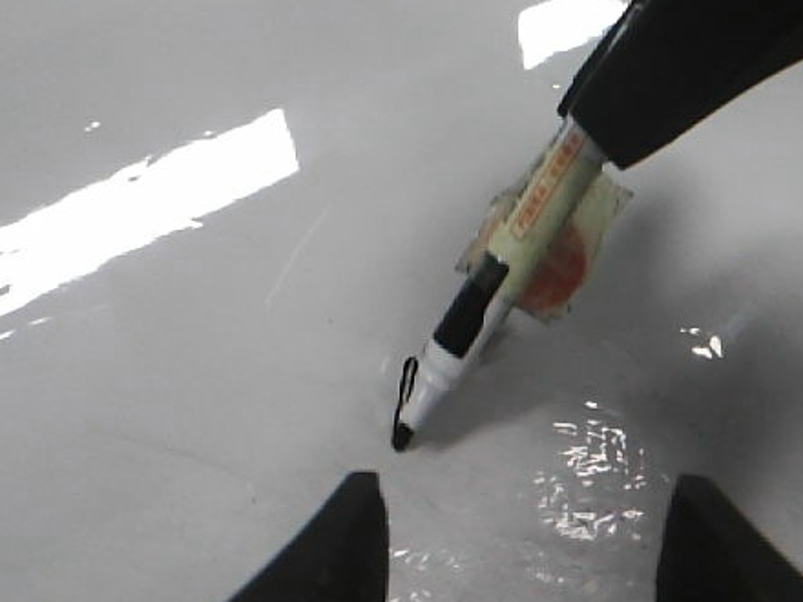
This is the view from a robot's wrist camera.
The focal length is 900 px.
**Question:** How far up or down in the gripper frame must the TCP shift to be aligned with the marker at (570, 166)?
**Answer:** Up: 1.9 centimeters.

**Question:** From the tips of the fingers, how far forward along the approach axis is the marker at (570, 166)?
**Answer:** 12.5 centimeters.

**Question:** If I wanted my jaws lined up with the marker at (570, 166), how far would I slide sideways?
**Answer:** Right: 1.4 centimeters.

